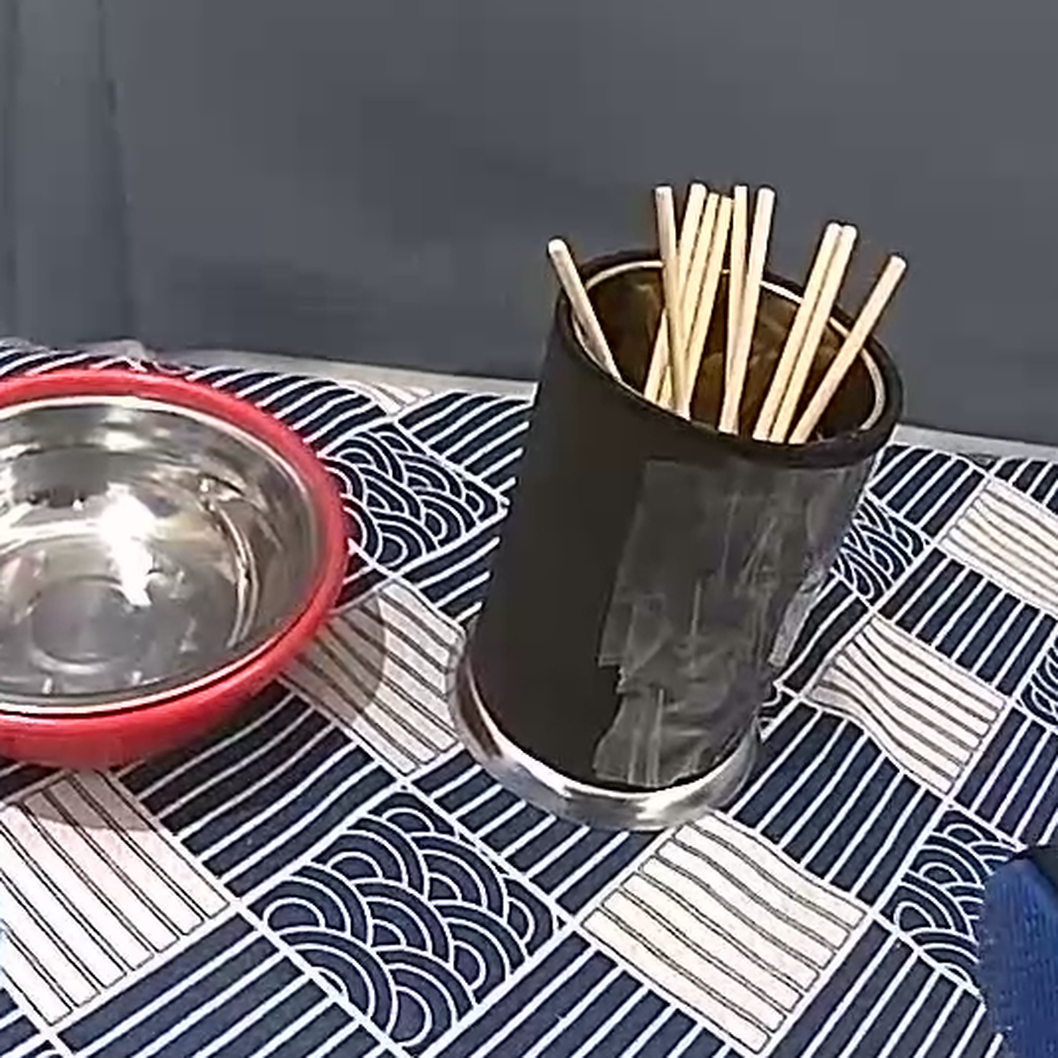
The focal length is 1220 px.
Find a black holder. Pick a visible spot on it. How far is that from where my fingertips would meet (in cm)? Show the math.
Where the fingertips would meet: pixel (477, 833), depth ≈ 13.1 cm
Black holder: pixel (666, 553), depth ≈ 33.7 cm
Ahead = object depth − fingertip depth = 33.7 − 13.1 = 20.6 cm
Right of the fingertips ≈ 5.2 cm
Down from the fingertips ≈ -2.4 cm
Straight-line distance = √(ahead² + right² + down²) = √(20.6² + 5.2² + (-2.4)²) = 21.4 cm
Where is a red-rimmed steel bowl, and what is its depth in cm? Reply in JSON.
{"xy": [72, 571], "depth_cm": 43.1}
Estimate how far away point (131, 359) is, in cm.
55.9
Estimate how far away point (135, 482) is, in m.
0.446
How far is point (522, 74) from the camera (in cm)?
48.9
